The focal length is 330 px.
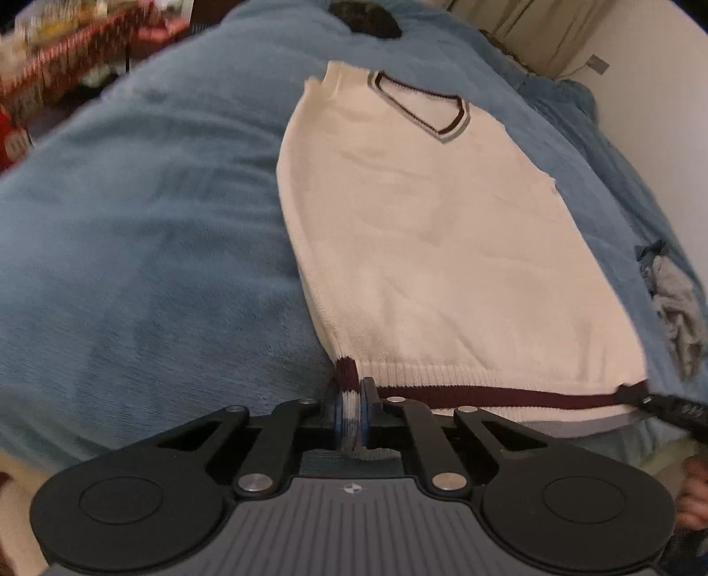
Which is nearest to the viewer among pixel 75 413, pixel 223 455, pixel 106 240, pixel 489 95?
pixel 223 455

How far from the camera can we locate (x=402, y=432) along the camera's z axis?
9.2 centimetres

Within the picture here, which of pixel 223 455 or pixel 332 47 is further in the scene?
pixel 332 47

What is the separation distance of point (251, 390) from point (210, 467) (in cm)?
8.8

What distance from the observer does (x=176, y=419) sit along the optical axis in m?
0.13

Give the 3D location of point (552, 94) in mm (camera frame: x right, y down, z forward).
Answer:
(993, -1064, 1171)

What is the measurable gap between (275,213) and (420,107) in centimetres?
39.4

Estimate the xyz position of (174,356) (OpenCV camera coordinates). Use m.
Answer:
(-0.082, 0.022, 0.139)

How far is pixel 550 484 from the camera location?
0.05 metres

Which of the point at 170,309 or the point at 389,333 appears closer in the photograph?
the point at 170,309

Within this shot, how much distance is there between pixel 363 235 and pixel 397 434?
18.1 cm

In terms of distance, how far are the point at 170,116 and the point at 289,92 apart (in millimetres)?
168

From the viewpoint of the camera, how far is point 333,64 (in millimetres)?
451

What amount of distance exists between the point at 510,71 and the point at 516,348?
5.593 ft

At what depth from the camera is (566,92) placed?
114.2cm

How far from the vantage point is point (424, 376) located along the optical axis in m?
0.17

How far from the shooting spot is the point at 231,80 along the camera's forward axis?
32.9 cm

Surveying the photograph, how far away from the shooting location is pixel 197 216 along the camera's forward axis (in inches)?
7.26

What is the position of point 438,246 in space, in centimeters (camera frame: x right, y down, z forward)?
(7.5, -5.4, 28.0)

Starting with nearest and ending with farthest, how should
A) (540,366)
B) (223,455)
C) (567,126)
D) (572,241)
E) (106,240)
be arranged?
(223,455), (106,240), (540,366), (572,241), (567,126)

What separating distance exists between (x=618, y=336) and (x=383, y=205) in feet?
1.01

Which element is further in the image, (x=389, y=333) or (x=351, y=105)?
(x=351, y=105)

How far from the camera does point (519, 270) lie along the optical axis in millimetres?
301
